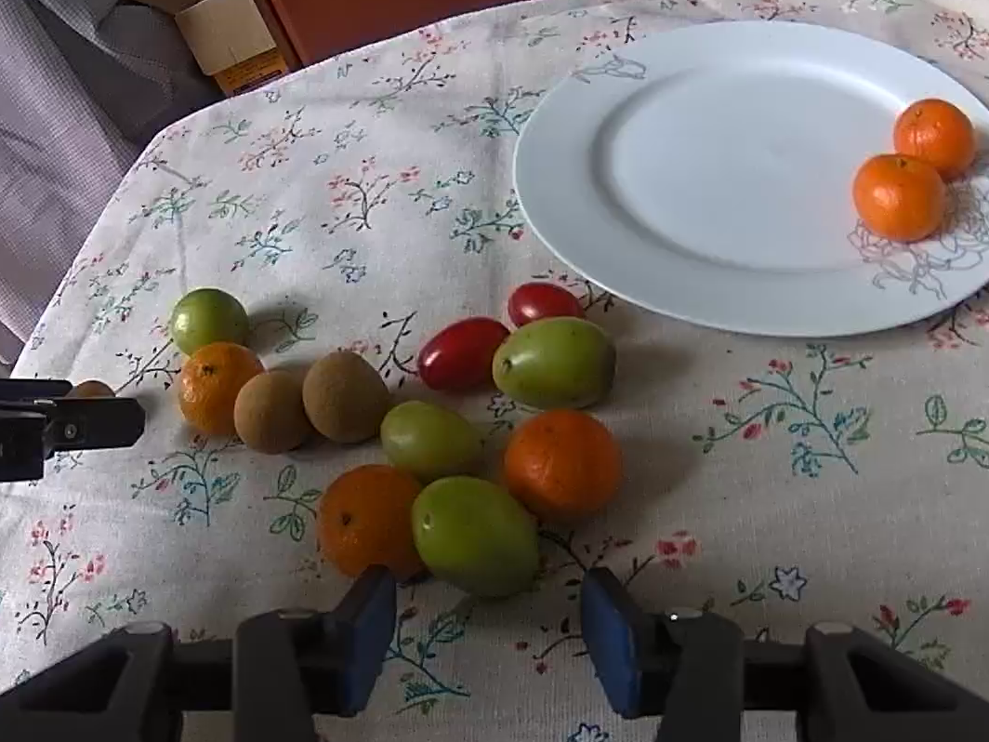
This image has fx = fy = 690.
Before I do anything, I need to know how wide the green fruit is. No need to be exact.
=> 3 centimeters.
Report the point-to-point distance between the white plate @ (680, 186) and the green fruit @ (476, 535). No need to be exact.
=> 16 centimeters.
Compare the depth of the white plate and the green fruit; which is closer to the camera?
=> The green fruit.
